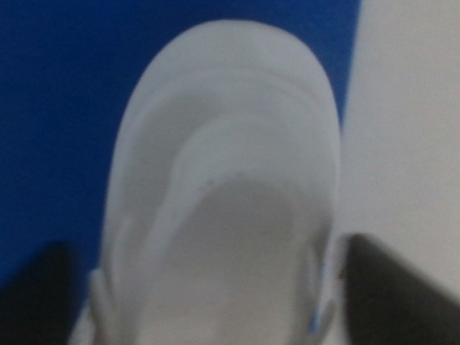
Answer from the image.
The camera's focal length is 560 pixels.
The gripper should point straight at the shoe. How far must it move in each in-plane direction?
right by 0.003 metres and up by 0.026 metres
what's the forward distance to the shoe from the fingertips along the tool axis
~0.006 metres
